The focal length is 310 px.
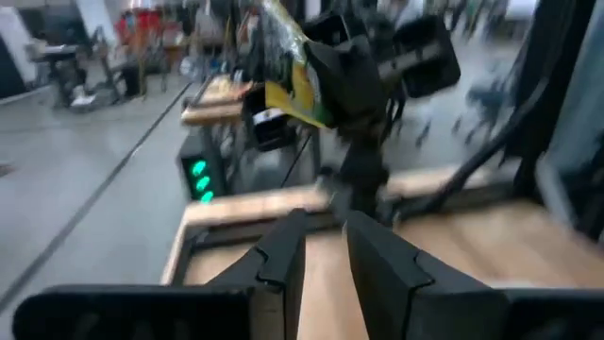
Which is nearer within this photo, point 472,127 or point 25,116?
point 472,127

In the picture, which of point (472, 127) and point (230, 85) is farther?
point (472, 127)

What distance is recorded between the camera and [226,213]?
0.699 meters

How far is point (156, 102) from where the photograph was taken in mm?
5136

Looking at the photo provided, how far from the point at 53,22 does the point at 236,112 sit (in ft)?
16.323

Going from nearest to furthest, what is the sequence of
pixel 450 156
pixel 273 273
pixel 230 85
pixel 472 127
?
pixel 273 273
pixel 230 85
pixel 450 156
pixel 472 127

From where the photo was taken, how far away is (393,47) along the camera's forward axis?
0.265 metres

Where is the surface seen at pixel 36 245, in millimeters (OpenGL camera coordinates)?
(-1842, -499, -2077)

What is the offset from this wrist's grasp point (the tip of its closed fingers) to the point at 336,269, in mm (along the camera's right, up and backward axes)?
(47, -153, -433)

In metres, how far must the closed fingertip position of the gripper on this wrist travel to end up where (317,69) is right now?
0.136

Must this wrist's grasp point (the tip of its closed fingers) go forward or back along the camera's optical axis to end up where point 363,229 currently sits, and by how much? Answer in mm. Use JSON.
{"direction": "back", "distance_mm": 21}

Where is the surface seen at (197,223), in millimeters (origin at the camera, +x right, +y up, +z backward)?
(-229, -109, -656)

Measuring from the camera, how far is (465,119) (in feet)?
11.352

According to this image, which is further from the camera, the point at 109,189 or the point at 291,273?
the point at 109,189

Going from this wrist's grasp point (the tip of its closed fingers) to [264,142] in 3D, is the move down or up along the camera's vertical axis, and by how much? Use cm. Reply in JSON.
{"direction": "up", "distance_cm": 4.9}

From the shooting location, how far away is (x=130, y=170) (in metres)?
3.030

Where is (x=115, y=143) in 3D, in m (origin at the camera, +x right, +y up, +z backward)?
(-2.326, 0.362, -3.737)

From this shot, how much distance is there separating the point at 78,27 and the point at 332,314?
19.821ft

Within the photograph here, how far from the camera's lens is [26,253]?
2000mm

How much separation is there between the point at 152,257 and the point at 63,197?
1427 millimetres

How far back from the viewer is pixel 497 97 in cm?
297.2

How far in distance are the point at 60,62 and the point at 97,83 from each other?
52.6 centimetres

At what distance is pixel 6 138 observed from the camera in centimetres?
406.3

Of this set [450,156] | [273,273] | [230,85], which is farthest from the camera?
[450,156]

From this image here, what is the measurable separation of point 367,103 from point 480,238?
0.482 metres

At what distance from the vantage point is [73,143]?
3825 millimetres

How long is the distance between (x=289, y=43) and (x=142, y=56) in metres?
5.970
